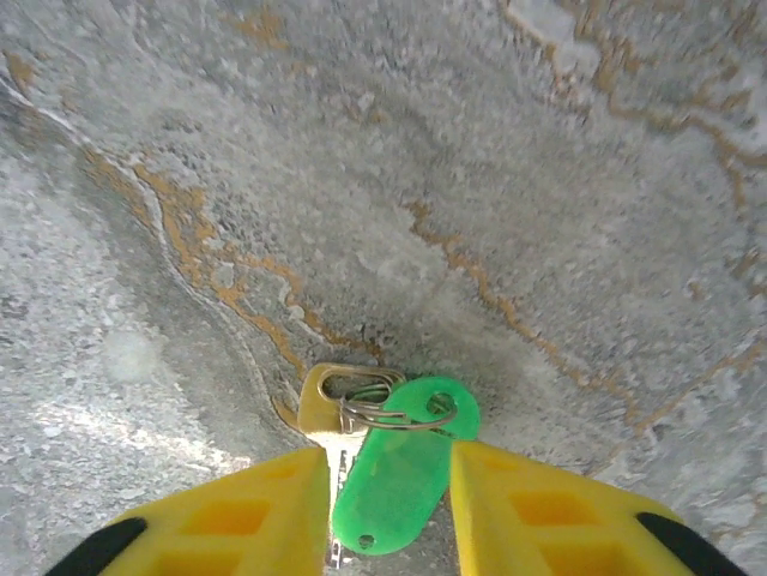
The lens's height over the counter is 10 centimetres.
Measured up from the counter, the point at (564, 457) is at 0 centimetres.
